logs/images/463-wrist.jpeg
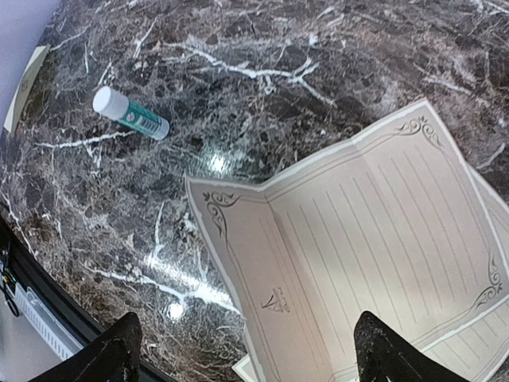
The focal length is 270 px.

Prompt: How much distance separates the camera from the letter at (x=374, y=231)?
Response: 7.7 inches

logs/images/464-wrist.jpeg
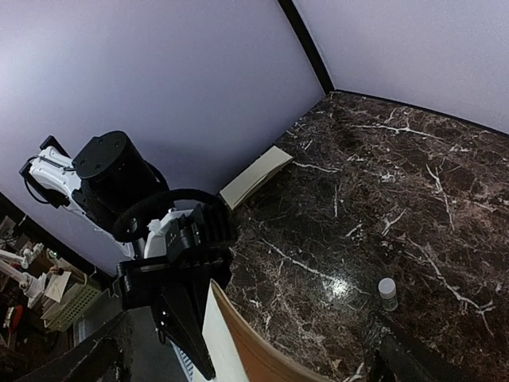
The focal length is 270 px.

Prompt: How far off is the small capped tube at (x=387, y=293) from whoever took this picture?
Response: 12.1 inches

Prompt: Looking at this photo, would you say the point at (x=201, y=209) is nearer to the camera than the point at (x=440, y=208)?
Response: Yes

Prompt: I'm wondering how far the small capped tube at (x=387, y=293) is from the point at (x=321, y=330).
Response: 5.9 inches

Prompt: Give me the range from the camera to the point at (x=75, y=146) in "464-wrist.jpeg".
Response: 24.0 inches

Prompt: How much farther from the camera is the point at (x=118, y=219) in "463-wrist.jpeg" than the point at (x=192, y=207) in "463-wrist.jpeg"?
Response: 5.1 inches

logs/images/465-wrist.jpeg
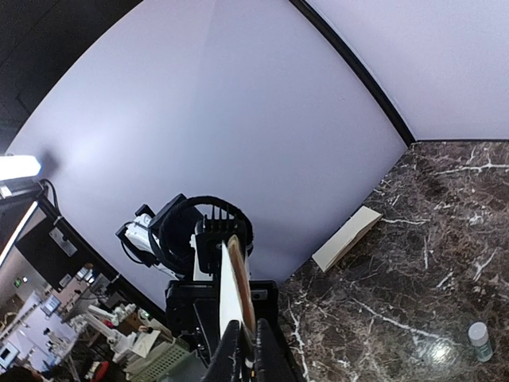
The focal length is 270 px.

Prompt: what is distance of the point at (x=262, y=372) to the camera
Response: 2.4 inches

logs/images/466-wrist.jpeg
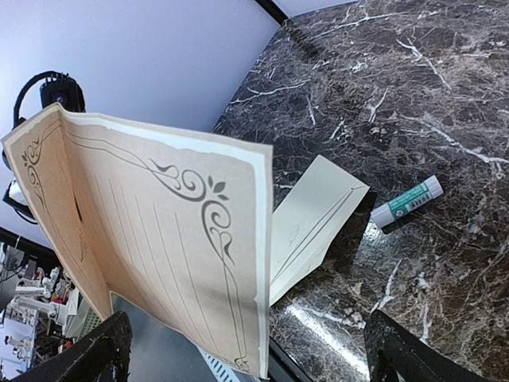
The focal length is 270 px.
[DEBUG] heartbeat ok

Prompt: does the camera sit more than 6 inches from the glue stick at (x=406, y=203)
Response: Yes

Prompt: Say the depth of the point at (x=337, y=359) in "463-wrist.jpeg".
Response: 7.4 inches

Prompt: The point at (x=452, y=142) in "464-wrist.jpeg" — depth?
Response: 18.9 inches

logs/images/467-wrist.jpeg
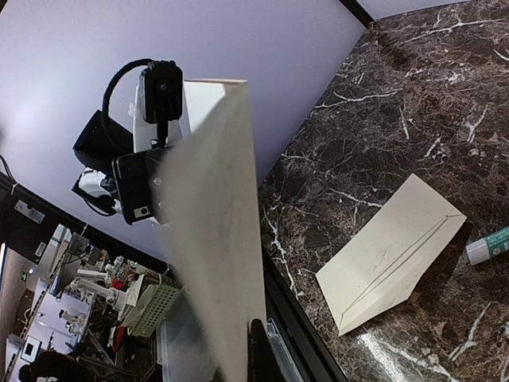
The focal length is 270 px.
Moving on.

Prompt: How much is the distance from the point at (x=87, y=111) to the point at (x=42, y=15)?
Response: 12.5 inches

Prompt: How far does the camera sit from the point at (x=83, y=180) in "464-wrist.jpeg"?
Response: 8.1 inches

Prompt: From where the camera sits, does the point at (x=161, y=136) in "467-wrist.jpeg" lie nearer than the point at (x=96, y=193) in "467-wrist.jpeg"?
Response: Yes

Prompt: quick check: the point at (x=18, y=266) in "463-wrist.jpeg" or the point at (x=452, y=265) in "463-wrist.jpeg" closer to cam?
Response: The point at (x=452, y=265) in "463-wrist.jpeg"

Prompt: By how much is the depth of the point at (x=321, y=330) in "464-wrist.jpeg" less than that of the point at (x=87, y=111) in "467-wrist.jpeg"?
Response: 8.0 inches

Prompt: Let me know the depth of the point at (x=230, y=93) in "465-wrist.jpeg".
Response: 29.2 inches

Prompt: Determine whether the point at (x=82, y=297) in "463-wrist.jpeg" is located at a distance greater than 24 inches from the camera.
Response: No

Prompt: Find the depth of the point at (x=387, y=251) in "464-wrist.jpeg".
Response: 16.9 inches

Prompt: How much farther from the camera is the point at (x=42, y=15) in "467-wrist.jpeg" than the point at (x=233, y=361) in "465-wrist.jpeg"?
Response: 16.0 inches

